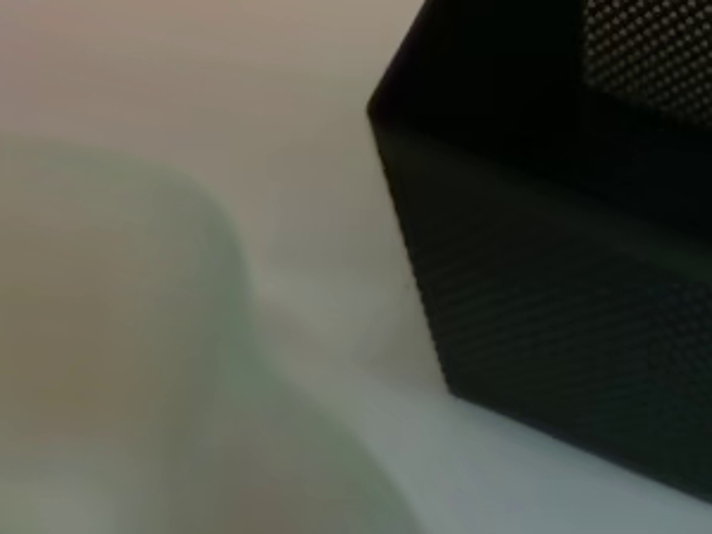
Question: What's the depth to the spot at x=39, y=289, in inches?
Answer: 10.8in.

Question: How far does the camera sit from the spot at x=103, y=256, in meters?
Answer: 0.265m.

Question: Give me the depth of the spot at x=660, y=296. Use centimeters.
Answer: 19.5cm.

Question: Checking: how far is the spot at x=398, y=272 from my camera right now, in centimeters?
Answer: 30.3cm.

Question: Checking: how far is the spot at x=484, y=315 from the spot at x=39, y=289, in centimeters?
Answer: 8.9cm.

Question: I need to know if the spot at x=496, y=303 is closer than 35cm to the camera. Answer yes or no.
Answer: Yes.

